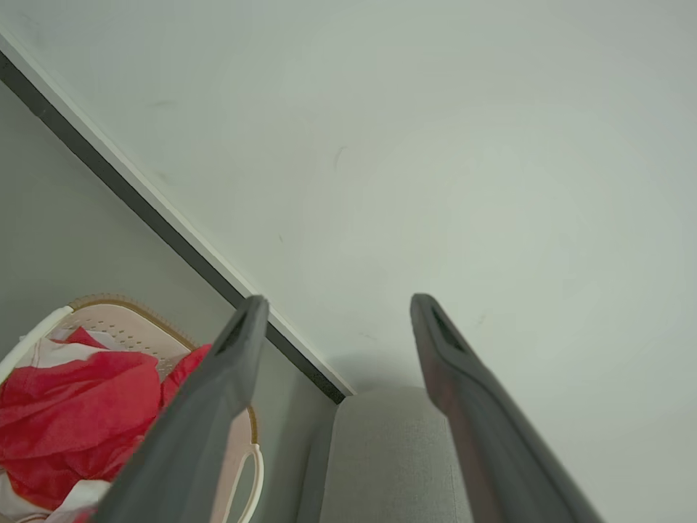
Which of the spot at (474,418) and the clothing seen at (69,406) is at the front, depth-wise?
the spot at (474,418)
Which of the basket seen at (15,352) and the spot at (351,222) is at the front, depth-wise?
the basket seen at (15,352)
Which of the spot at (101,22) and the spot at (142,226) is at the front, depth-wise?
the spot at (101,22)
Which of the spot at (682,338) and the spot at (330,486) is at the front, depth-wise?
the spot at (330,486)
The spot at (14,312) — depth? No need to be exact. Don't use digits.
forty-one centimetres
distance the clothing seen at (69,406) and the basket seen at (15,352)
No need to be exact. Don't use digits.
eight centimetres
